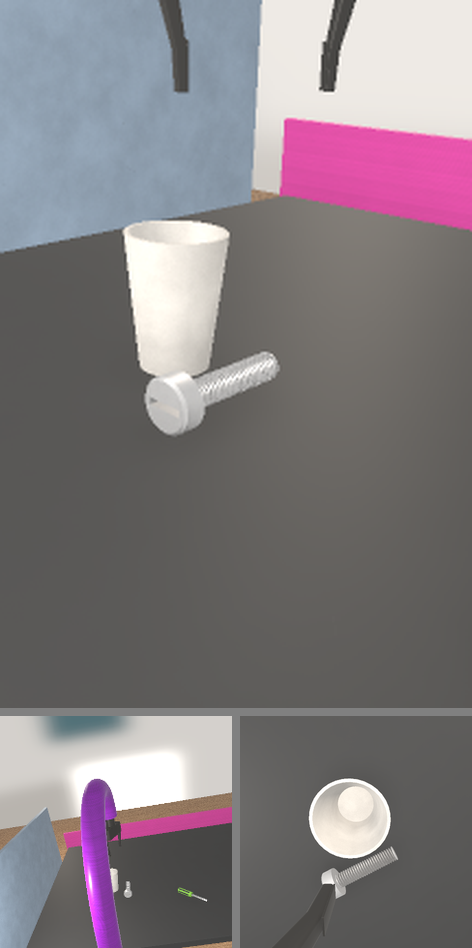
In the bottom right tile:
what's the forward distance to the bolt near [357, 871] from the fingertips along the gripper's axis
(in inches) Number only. 7
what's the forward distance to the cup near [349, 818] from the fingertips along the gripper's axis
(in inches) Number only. 8
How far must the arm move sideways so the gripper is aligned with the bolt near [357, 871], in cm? left 5
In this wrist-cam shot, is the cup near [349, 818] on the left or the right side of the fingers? left
